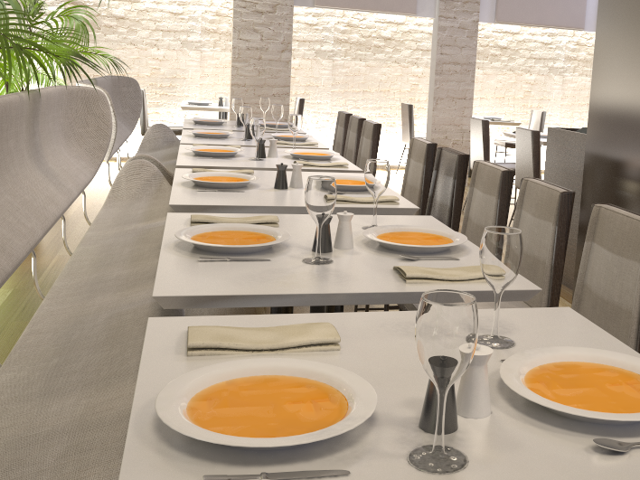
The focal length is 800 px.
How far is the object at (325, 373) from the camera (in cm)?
119.2
